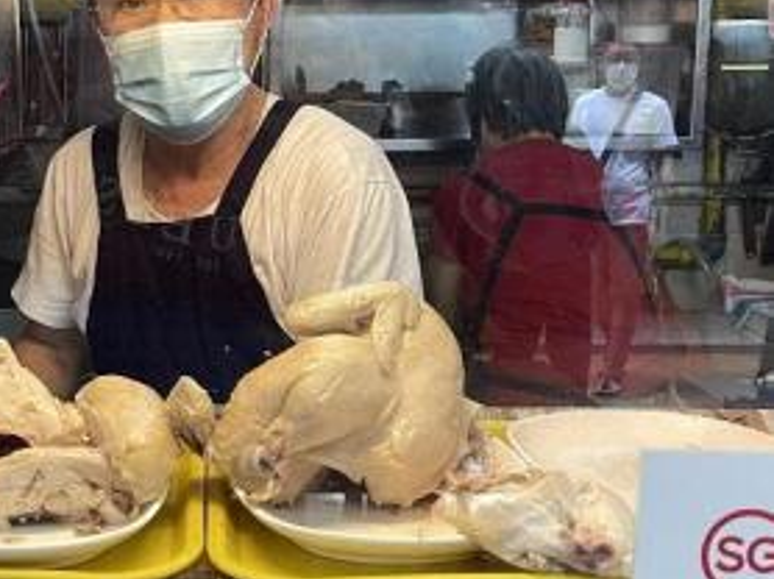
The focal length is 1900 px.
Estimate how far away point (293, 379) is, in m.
1.41
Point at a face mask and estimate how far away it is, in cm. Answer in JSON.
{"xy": [182, 76], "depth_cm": 170.0}
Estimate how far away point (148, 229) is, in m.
1.83
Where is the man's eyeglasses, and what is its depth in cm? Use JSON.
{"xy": [182, 4], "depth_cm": 170.7}
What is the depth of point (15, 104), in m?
1.84
